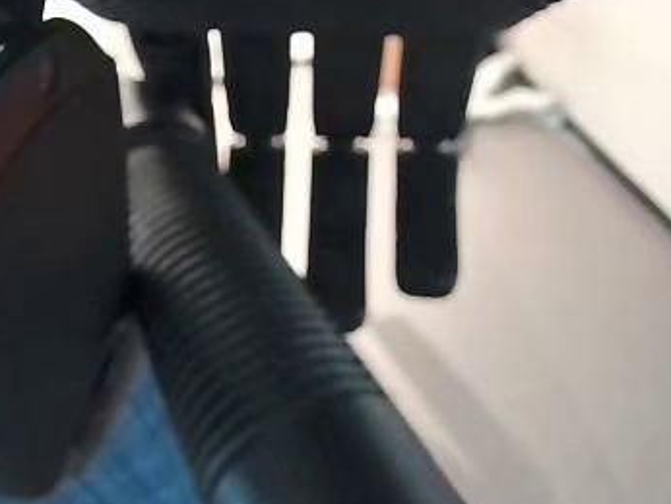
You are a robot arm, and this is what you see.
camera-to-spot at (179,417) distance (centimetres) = 7.2
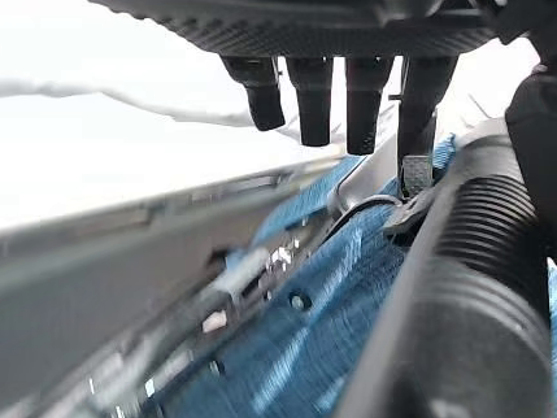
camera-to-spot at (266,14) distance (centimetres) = 6.1
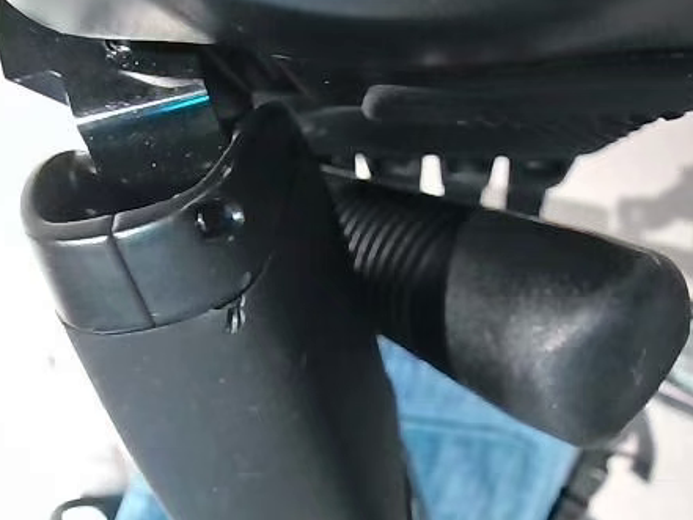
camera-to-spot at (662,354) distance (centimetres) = 6.2
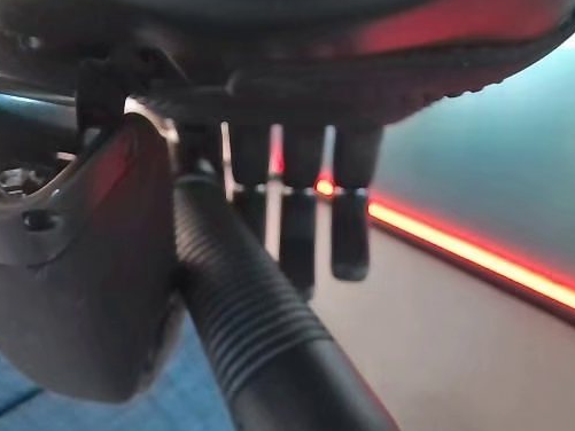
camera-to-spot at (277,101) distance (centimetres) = 7.1
